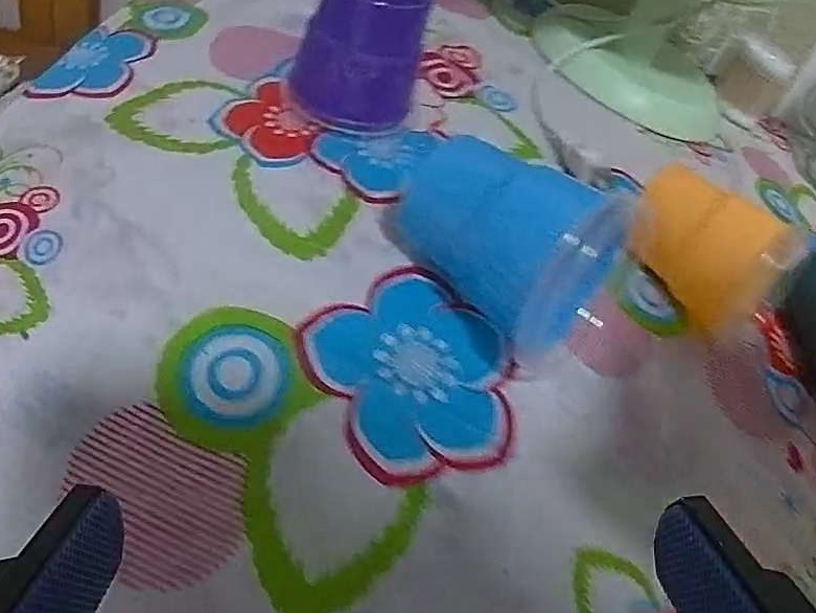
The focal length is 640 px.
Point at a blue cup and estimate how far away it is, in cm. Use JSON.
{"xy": [525, 240], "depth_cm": 21.2}
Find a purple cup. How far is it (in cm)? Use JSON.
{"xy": [363, 46], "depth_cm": 28.2}
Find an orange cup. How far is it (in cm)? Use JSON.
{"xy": [710, 244], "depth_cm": 26.8}
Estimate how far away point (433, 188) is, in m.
0.24
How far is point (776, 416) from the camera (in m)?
0.28
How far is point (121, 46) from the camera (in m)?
0.32
